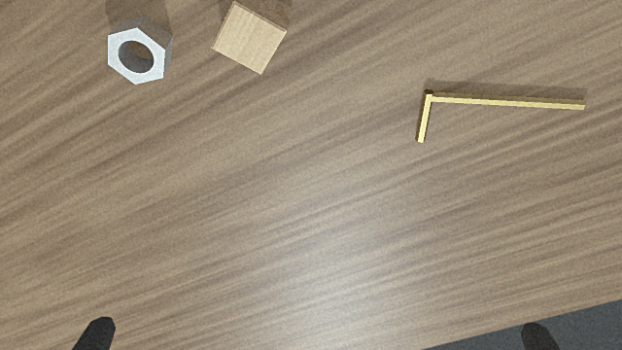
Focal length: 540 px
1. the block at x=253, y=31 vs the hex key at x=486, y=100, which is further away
It would be the hex key.
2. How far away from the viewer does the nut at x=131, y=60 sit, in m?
About 0.254 meters from the camera.
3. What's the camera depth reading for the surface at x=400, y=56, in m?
That's 0.250 meters.
